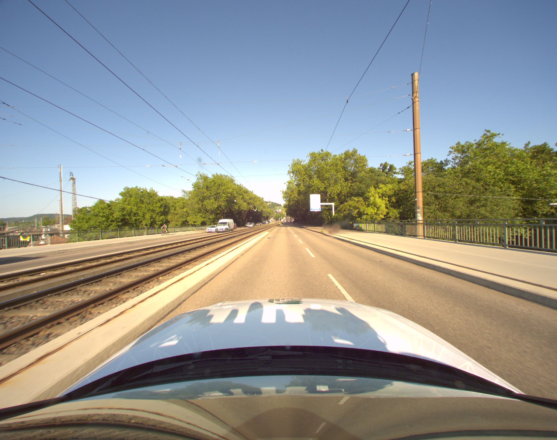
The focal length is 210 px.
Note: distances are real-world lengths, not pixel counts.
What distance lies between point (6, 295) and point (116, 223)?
110ft

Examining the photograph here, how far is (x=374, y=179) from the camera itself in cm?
3132

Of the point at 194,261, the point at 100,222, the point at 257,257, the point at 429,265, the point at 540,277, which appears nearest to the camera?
the point at 540,277

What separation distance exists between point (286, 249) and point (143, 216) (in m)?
75.1

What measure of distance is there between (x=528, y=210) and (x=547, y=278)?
37.9m

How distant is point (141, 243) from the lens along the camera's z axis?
21000 mm

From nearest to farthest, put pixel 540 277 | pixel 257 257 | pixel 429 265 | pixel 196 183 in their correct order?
pixel 540 277 → pixel 429 265 → pixel 257 257 → pixel 196 183

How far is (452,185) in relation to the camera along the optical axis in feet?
70.3

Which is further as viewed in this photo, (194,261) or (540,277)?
(194,261)

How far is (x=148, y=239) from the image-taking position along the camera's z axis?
24.7m

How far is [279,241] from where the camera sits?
53.3 ft

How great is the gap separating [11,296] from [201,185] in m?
59.6

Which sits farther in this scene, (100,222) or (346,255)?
(100,222)

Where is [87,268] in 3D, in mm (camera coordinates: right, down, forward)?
(-6443, 1633, 6890)

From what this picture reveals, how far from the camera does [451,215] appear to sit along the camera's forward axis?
20.5 meters

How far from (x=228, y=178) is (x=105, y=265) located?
222 feet

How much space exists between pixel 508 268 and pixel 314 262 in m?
5.27

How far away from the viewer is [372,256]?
8.93 metres

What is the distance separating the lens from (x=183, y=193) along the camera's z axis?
5716 centimetres

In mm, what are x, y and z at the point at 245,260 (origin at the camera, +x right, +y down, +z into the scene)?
(-1470, 1664, 8328)

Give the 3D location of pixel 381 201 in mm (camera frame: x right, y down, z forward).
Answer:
(12256, -2124, 25868)

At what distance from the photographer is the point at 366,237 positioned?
15992mm

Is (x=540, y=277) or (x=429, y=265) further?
(x=429, y=265)
